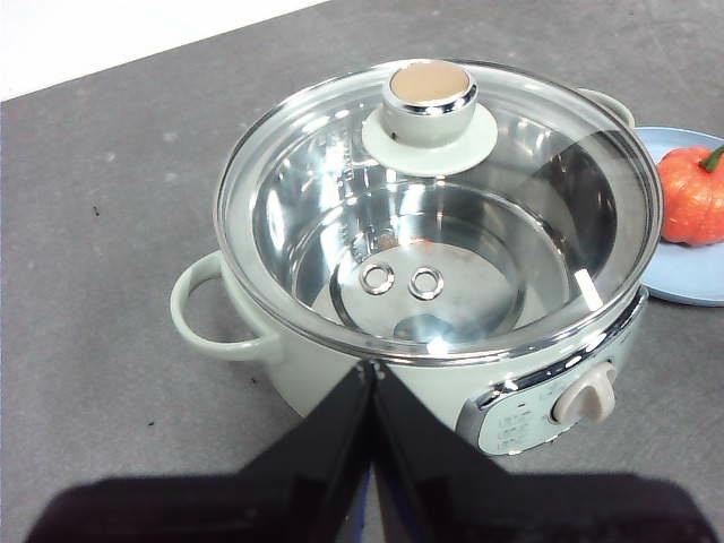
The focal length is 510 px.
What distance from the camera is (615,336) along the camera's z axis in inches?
9.42

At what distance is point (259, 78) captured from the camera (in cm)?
63.9

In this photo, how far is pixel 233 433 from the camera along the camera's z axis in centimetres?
35.5

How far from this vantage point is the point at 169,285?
0.442m

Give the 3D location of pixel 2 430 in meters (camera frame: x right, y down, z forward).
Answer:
(-0.263, 0.113, 0.367)

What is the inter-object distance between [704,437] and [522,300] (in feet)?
0.467

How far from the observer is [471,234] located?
1.212 ft

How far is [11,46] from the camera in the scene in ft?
2.030

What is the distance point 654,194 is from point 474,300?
129 mm

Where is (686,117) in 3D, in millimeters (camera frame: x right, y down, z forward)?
(325, -160, 531)

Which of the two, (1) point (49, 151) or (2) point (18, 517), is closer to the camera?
(2) point (18, 517)

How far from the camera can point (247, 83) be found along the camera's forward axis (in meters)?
0.636

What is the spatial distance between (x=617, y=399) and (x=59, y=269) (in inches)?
18.41

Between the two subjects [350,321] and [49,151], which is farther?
[49,151]

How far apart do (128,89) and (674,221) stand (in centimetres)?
62.1

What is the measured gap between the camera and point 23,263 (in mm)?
472

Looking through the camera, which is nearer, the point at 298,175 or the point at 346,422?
the point at 346,422
